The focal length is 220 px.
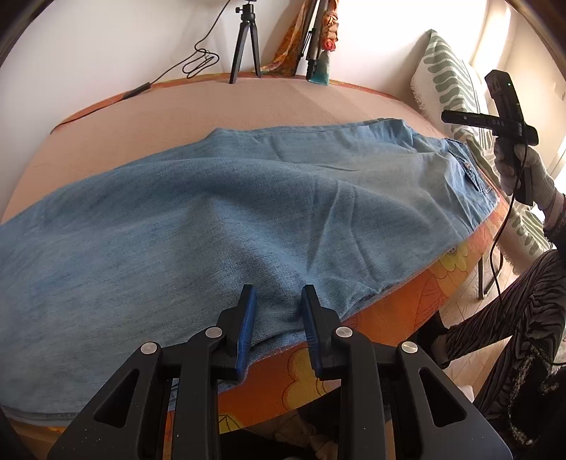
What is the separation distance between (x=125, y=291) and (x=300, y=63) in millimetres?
625

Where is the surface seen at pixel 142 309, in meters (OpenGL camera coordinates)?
(-0.085, -0.046, -0.111)

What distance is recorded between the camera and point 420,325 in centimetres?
13.8

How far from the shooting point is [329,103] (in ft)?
1.198

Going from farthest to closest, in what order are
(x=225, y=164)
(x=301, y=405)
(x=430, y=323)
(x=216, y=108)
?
(x=430, y=323), (x=216, y=108), (x=225, y=164), (x=301, y=405)

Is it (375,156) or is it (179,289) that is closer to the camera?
(179,289)

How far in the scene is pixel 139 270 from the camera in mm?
124

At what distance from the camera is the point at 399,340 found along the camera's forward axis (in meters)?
0.130

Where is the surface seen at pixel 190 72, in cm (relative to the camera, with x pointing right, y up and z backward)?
(-21.6, 39.8, -39.2)

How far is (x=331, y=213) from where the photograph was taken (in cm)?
16.4

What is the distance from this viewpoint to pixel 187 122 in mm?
248

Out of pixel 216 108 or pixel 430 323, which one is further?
pixel 430 323

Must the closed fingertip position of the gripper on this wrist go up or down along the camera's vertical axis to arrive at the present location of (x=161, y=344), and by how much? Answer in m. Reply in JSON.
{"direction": "down", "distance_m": 0.028}

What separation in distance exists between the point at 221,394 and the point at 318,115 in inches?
14.48

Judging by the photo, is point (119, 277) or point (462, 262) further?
point (462, 262)

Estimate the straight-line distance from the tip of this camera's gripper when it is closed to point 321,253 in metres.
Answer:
0.041

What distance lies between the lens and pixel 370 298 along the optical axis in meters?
0.138

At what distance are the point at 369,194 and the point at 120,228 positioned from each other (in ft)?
0.683

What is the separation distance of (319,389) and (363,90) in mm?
761

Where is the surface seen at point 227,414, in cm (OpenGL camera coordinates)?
(-2.9, -10.2, -9.1)

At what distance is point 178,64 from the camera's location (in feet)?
1.190

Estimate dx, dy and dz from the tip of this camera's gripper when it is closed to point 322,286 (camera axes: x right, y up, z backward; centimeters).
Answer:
(2.7, 0.3, -0.1)

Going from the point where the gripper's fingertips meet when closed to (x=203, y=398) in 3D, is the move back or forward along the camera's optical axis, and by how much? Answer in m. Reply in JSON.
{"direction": "back", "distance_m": 0.085}

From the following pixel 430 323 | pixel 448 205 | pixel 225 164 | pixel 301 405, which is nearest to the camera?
pixel 301 405

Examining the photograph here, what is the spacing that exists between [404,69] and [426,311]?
0.909 metres

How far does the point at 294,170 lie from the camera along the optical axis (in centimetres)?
16.4

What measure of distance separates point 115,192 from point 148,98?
0.299 meters
